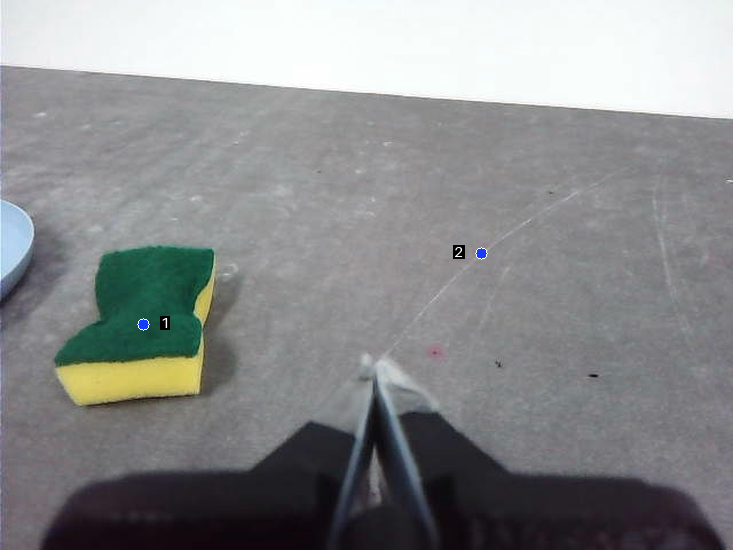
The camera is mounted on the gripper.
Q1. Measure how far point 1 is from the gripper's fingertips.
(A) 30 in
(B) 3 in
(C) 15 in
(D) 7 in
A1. (D) 7 in

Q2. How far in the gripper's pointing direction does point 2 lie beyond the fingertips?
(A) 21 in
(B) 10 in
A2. (B) 10 in

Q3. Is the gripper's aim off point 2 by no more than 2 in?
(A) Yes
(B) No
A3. (B) No

